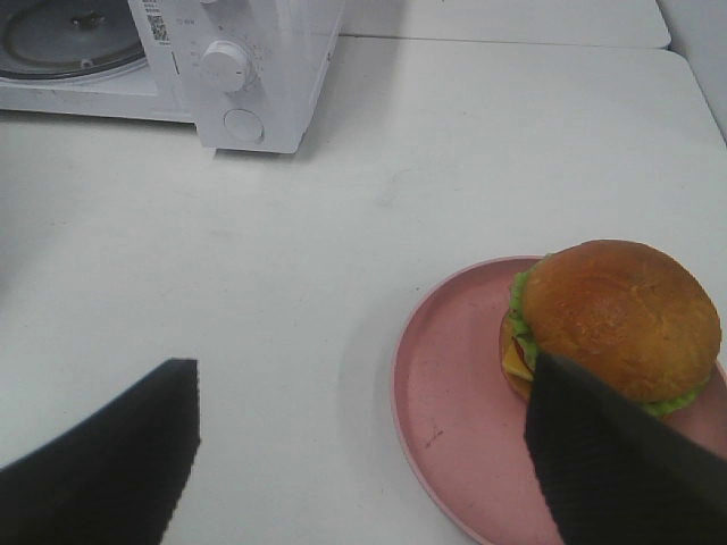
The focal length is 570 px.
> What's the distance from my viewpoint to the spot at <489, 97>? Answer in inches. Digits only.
24.1
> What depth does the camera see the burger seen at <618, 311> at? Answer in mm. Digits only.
308
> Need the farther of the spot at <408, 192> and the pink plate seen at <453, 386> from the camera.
spot at <408, 192>
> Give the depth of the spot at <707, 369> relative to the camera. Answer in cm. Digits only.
30.9
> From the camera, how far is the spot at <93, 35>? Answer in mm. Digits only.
591
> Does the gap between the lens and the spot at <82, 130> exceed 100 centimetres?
no
